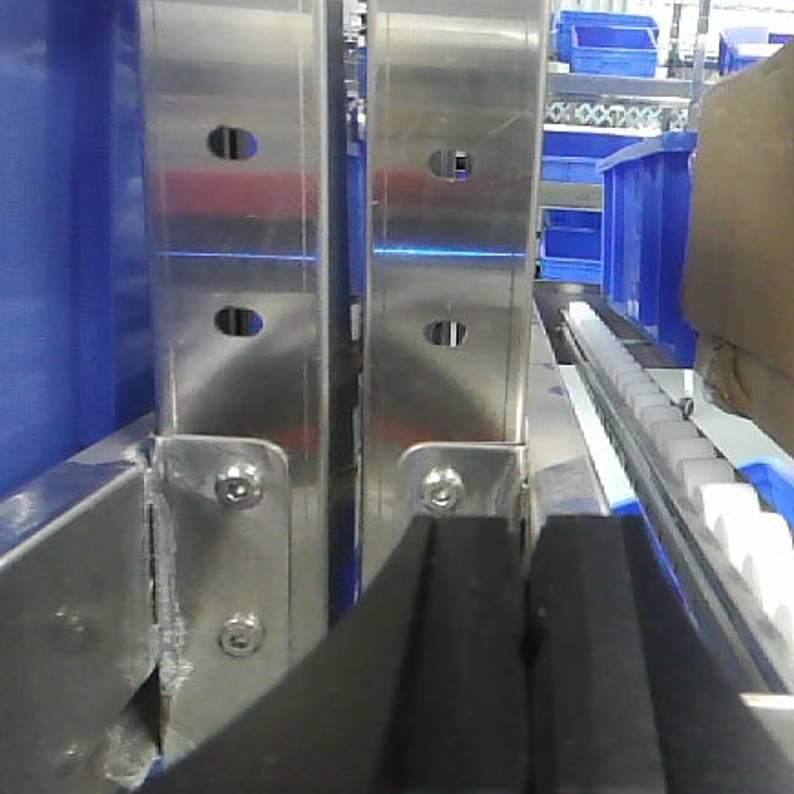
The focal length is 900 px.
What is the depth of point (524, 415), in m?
0.28
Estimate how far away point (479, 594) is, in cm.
9.6
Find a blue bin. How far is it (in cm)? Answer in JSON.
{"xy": [647, 176], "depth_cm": 82.8}
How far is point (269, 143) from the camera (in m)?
0.23
